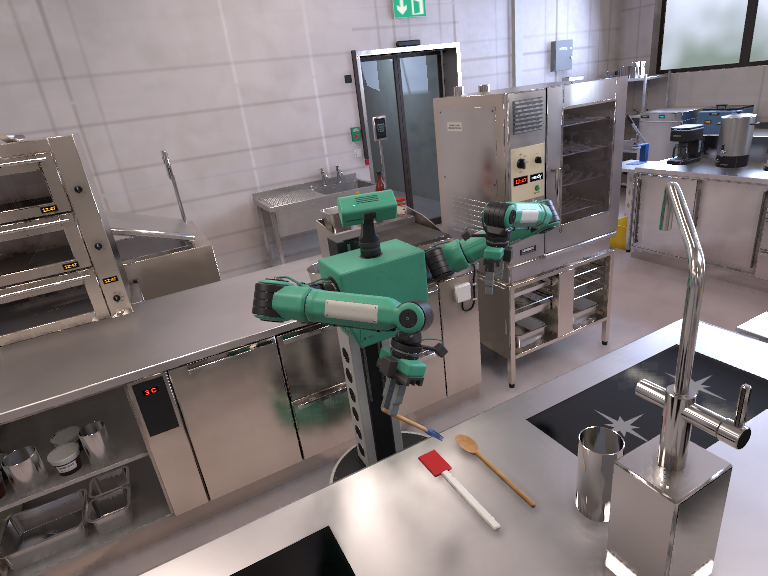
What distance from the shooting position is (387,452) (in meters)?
2.140

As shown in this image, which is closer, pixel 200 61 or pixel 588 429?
pixel 588 429

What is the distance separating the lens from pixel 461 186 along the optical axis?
9.538ft

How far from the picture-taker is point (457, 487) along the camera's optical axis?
1.196 m

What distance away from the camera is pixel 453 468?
127.2 centimetres

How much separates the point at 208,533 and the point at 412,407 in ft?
3.877

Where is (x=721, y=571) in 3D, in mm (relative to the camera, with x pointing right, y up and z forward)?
(653, -548, 942)

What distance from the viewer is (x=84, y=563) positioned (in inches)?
84.02

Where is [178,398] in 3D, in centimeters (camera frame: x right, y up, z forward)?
(-87.9, -47.3, 208.5)

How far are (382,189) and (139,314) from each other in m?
1.504

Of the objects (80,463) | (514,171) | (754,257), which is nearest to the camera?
(80,463)

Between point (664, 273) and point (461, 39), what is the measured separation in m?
3.471

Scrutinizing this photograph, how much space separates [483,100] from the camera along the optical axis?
8.325ft

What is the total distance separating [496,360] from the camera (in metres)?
3.352

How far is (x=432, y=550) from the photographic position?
1.057 meters

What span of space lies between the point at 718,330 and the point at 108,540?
2625 millimetres

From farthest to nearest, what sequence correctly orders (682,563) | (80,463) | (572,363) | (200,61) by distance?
1. (200,61)
2. (572,363)
3. (80,463)
4. (682,563)

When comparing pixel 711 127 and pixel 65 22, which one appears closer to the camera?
pixel 65 22

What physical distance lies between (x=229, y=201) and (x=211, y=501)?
3348mm

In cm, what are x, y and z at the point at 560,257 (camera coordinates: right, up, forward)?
(106.0, 18.3, 292.7)

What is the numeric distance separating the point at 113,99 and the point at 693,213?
5.103 metres

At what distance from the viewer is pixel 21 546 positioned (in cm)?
216.8

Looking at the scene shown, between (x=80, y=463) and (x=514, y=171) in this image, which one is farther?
(x=514, y=171)
